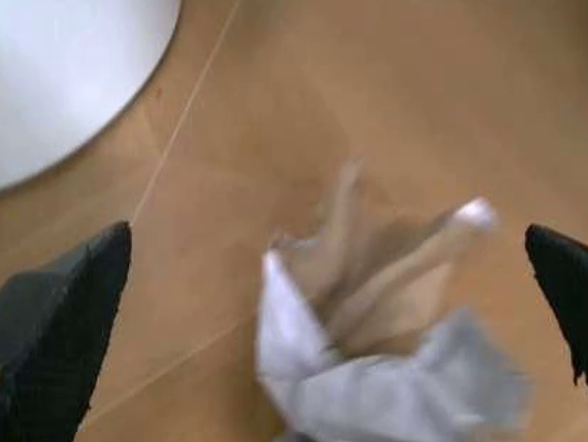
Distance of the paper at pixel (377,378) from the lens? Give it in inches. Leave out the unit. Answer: 9.4
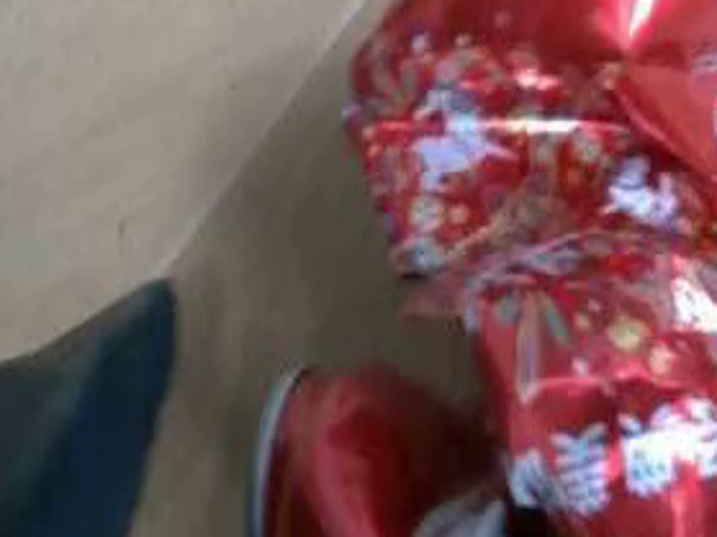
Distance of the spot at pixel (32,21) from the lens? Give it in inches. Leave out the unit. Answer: 8.0
